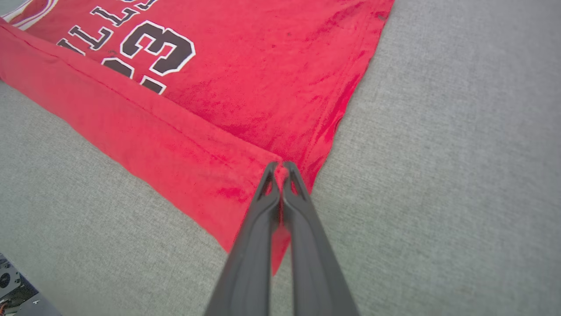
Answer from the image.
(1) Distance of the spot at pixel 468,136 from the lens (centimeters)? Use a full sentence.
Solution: From the viewpoint of this photo, the spot at pixel 468,136 is 15.1 cm away.
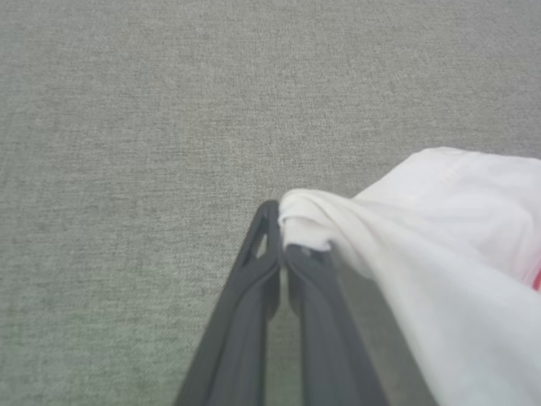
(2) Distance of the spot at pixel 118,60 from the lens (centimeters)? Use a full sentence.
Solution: From the viewpoint of this photo, the spot at pixel 118,60 is 19.3 cm away.
